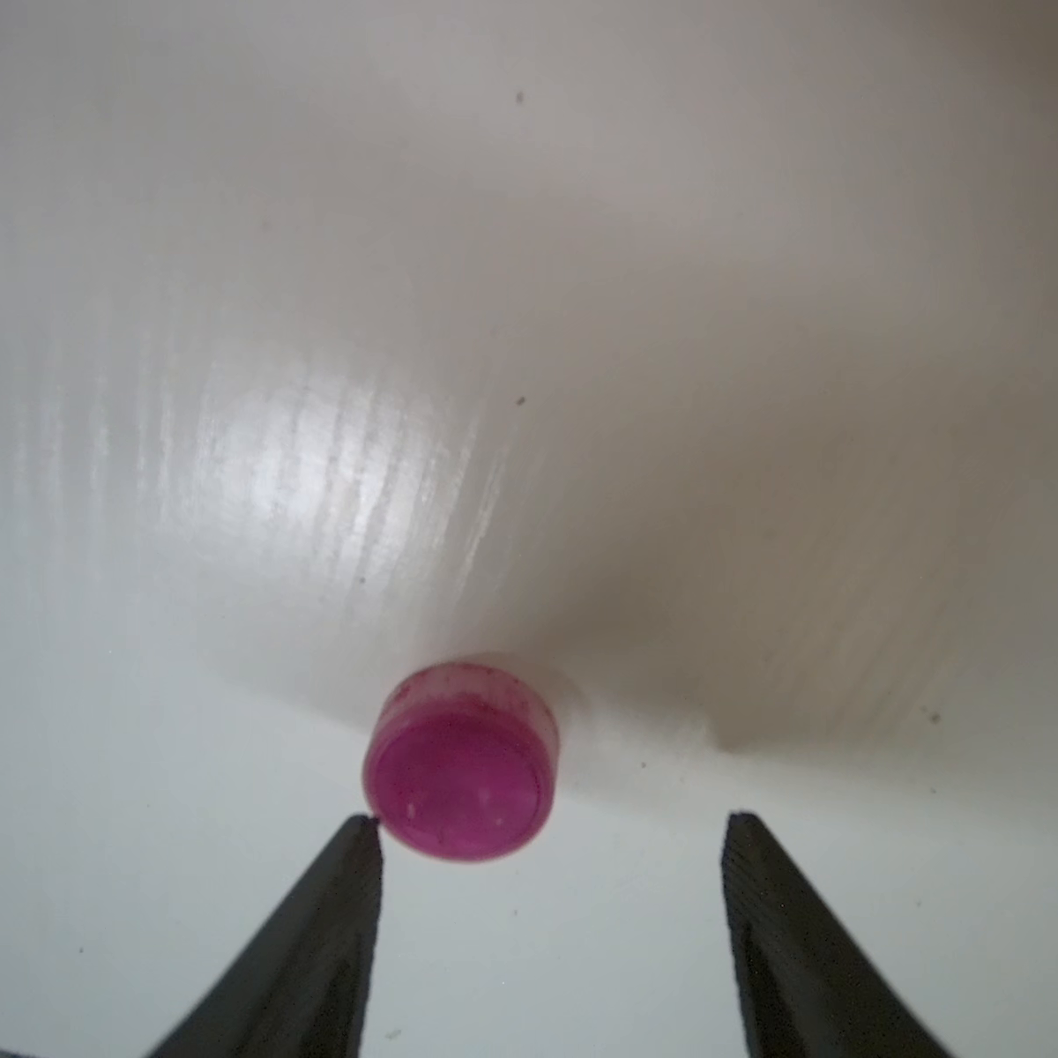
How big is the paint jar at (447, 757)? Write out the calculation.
Physical span ≈ 3.1 cm
Edge pixels: (371, 741), (555, 781)
Span in pixels = √((555 - 371)² + (781 - 741)²) = 188 px
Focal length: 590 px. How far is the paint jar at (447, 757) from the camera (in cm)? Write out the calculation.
Distance from the camera = focal length × physical span / span in pixels = 590 × 3.1 / 188 = 9.7 cm
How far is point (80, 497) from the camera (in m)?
0.091
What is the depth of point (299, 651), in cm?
10.2
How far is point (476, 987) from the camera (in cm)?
13.6
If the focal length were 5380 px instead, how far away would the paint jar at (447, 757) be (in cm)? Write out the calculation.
Distance from the camera = focal length × physical span / span in pixels = 5380 × 3.1 / 188 = 88.7 cm
